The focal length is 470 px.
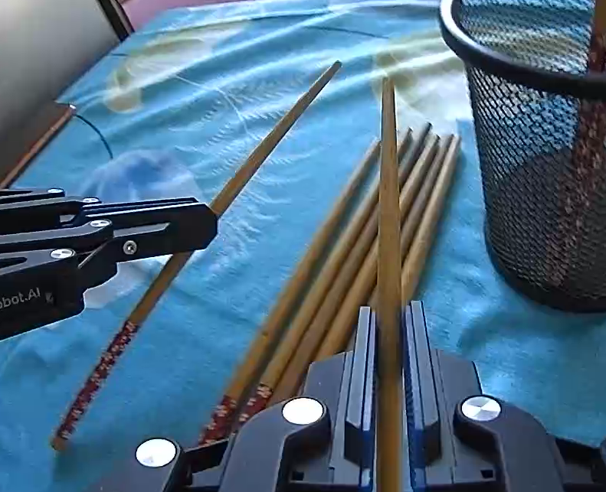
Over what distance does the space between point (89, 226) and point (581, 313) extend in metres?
0.172

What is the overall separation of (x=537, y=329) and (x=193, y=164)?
0.708ft

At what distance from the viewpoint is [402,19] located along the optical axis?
0.305 meters

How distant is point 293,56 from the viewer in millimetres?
324

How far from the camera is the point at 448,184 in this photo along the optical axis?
0.199 m

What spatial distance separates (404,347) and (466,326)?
6.1cm

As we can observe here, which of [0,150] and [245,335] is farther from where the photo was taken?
[0,150]

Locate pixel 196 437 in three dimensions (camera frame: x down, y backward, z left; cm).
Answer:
(7.4, -16.9, 4.3)

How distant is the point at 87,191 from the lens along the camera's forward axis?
12.40 inches

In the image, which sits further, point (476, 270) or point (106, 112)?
point (106, 112)

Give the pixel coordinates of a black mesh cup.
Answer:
[594, 135]

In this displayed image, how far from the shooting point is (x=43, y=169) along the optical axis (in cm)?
37.5

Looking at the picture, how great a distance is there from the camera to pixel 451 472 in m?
0.069

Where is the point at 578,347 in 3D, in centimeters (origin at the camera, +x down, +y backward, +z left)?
(3.6, -13.5, -9.0)

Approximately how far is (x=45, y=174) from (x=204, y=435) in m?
0.303

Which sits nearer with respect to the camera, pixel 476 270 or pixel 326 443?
pixel 326 443

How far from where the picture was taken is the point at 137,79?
1.345ft

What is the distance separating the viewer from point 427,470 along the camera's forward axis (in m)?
0.070
